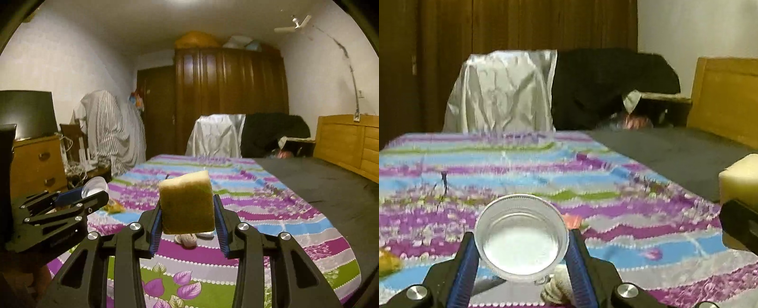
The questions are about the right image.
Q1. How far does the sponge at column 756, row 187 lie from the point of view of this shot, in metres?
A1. Approximately 0.129 m.

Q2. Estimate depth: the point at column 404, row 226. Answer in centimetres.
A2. 45.1 cm, roughly.

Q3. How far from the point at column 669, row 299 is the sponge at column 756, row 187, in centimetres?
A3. ~27.4 cm

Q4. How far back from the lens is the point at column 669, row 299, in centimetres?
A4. Its depth is about 33.1 cm.

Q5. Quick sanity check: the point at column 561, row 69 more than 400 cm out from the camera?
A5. No

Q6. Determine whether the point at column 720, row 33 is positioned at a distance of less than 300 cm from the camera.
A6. Yes

